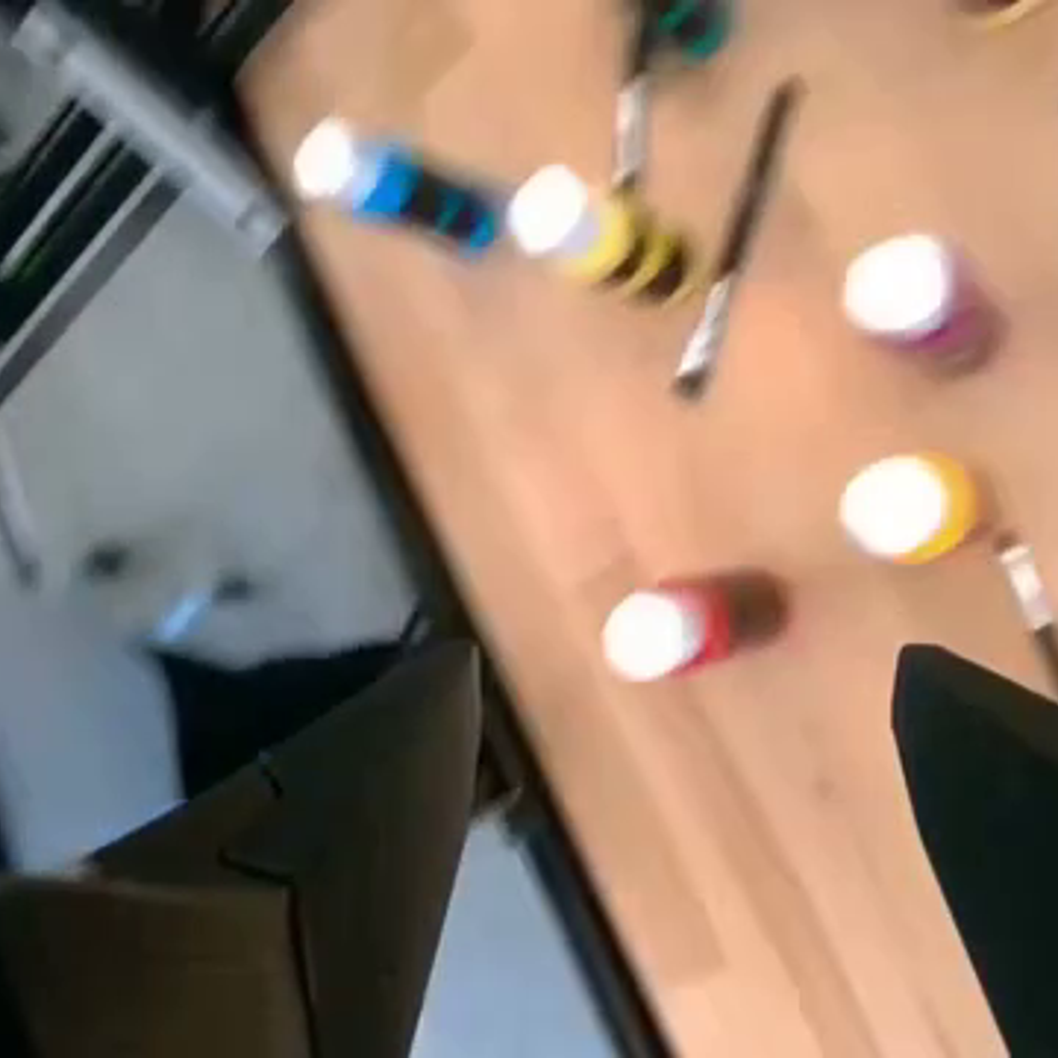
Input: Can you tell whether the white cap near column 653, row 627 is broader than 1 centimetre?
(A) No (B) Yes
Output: (B)
